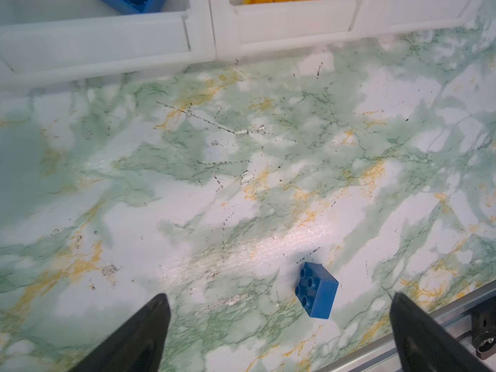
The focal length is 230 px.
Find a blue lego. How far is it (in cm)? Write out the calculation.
Pixel: (315, 289)
Endpoints: (297, 285), (334, 296)
Apparent size = √((334 − 297)² + (296 − 285)²) = 39 px
Real size ≈ 3.4 cm
Distance from the camera = focal length × real size / apparent size = 230 × 3.4 / 39 = 20.1 cm
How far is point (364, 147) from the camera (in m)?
0.232
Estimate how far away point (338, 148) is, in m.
0.223
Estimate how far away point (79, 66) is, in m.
0.128
